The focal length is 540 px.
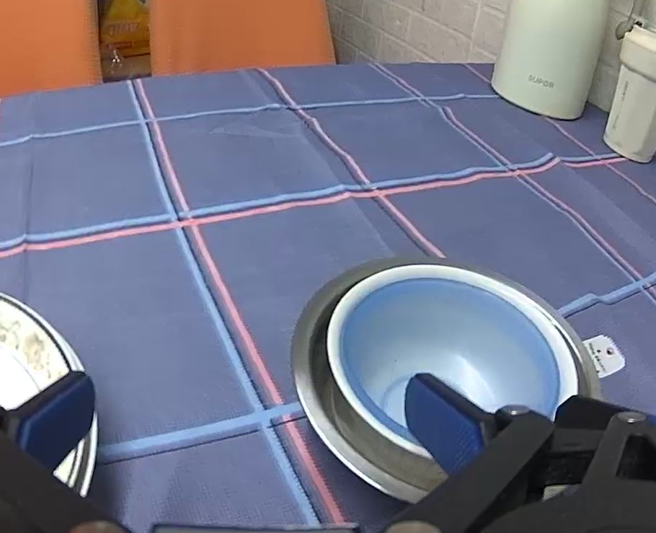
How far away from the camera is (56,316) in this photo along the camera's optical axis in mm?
261

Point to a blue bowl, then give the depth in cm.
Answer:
(446, 338), 26.4 cm

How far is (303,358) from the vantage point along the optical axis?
0.702 ft

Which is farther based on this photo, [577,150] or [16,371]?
[577,150]

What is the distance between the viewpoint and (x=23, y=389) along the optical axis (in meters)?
0.20

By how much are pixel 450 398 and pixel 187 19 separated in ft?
3.10

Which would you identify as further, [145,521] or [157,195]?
[157,195]

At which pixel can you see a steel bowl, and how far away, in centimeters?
[317,383], 20.4 centimeters

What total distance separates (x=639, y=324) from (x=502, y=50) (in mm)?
414

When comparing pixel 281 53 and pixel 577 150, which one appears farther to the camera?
pixel 281 53

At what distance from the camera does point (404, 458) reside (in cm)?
17.9

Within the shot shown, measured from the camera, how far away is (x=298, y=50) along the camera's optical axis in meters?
1.00

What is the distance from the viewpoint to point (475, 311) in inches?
10.14

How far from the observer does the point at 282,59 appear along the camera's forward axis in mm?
994

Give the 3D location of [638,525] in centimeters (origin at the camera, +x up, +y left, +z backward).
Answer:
(-3.5, -4.3, -5.8)

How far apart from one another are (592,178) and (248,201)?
33.8cm

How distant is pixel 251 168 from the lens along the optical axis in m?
0.41

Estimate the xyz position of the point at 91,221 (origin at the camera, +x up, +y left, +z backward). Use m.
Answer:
(0.030, 0.156, -0.330)

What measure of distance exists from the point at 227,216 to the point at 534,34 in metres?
0.44
